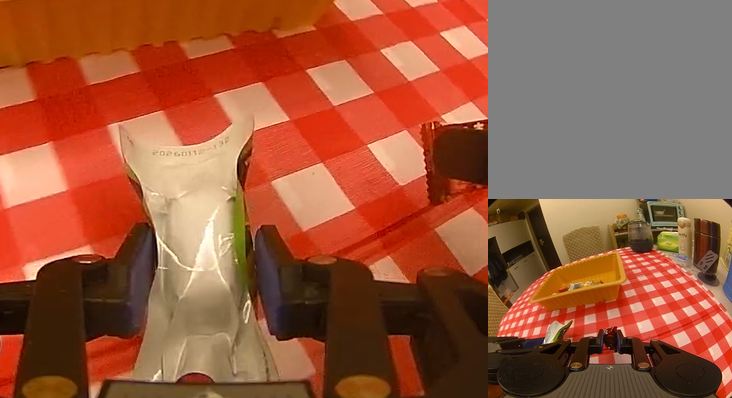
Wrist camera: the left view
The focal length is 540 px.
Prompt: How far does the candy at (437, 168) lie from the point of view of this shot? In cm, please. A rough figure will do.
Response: Roughly 20 cm from the viewpoint.

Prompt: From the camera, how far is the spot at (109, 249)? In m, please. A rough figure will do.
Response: Looks like 0.20 m.

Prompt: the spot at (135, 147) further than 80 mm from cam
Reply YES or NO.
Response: YES

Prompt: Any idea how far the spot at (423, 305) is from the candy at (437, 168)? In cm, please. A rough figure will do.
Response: Best guess: 12 cm.

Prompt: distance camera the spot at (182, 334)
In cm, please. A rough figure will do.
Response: Roughly 14 cm.

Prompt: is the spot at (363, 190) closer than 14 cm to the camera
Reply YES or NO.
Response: NO

